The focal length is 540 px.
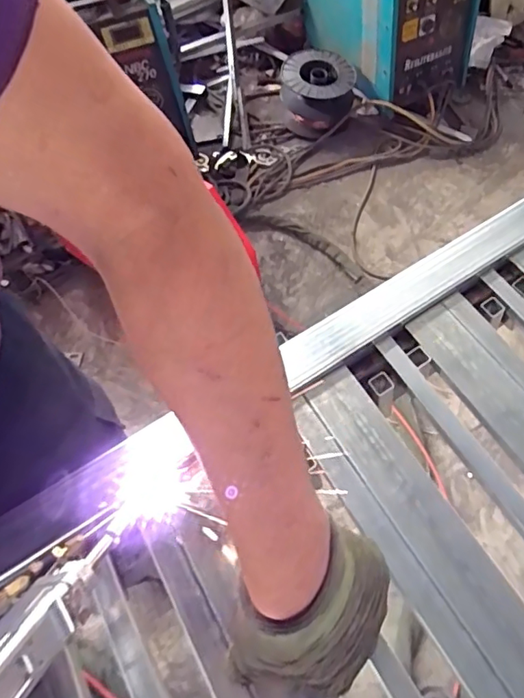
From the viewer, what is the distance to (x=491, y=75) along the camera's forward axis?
6.257 feet

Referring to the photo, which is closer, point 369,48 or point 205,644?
point 205,644

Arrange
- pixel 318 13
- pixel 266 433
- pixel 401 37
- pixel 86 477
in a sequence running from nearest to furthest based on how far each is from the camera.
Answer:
1. pixel 266 433
2. pixel 86 477
3. pixel 401 37
4. pixel 318 13

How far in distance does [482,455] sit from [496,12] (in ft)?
6.779

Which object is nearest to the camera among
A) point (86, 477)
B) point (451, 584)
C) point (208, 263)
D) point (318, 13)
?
point (208, 263)

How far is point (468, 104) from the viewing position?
184.0 centimetres

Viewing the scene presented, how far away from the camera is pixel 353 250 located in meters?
1.638

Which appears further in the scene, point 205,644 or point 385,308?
point 385,308

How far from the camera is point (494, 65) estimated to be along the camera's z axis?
1.880 meters

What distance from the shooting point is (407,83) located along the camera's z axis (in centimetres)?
170.4

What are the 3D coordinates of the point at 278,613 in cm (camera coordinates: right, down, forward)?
(1.6, 15.9, 37.0)

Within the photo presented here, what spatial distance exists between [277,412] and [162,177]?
153mm

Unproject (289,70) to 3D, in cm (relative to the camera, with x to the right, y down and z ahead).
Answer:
(10.0, -98.1, 177.0)

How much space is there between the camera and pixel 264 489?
339 mm

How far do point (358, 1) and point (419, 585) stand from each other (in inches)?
68.66

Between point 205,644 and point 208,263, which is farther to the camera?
point 205,644

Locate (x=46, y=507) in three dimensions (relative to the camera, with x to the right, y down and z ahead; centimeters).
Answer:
(-18.0, 13.1, 54.3)

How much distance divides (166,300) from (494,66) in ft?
7.096

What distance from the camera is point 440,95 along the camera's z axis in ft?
6.005

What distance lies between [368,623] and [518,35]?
2.346 m

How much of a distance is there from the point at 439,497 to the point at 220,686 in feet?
0.752

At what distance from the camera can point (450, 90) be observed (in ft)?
5.980

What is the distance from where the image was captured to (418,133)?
1.765 metres
